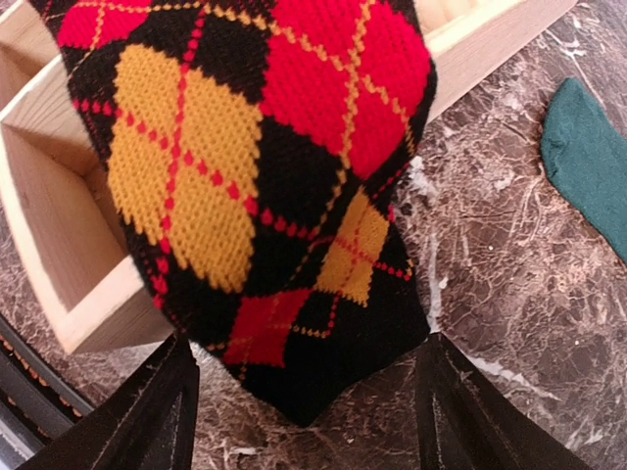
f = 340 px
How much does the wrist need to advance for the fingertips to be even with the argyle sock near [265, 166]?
6 millimeters

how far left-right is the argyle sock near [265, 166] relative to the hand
left: 8 millimeters

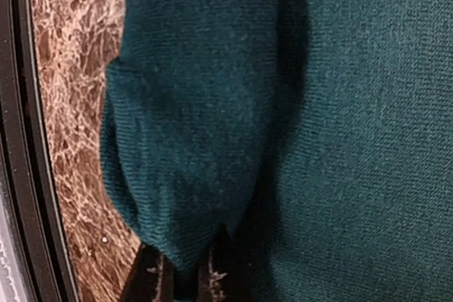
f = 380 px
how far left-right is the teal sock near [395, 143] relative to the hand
right: 37 millimeters

